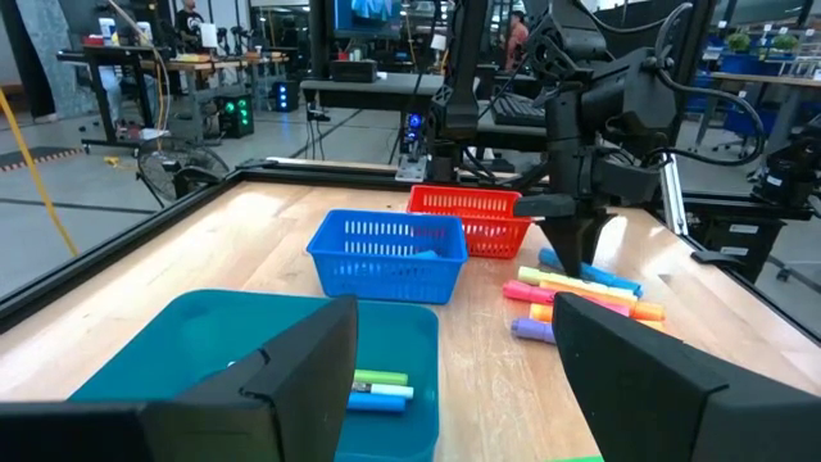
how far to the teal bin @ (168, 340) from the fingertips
Estimated at 26.0 centimeters.
